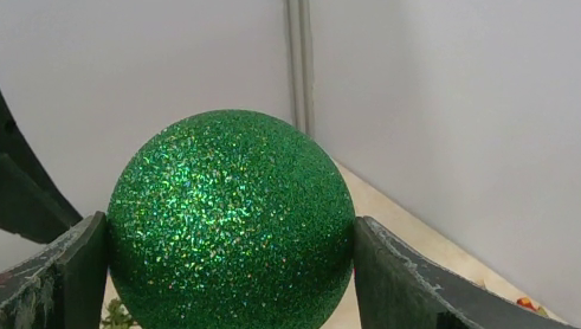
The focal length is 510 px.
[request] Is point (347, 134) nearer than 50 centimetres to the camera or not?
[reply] No.
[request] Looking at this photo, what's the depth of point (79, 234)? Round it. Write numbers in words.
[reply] Twelve centimetres.
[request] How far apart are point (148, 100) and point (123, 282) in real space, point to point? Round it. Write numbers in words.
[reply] Sixty-six centimetres.
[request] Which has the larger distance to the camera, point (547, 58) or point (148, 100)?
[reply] Point (148, 100).
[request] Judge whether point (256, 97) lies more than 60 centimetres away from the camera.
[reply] Yes.
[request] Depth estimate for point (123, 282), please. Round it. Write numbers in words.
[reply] Thirteen centimetres.
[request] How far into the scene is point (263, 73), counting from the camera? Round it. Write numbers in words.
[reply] Eighty-seven centimetres.
